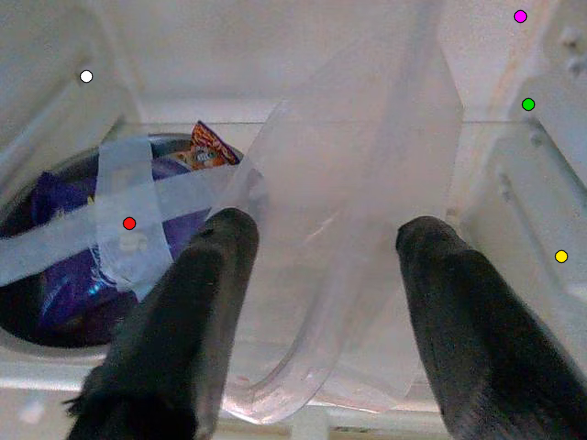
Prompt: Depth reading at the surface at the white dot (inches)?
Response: about 12.6 inches

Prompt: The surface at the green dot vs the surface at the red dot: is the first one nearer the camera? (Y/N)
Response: N

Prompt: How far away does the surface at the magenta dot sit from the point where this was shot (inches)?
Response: about 10.9 inches

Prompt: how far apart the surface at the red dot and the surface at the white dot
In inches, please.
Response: about 6.9 inches

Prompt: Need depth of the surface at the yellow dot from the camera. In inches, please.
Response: about 10.0 inches

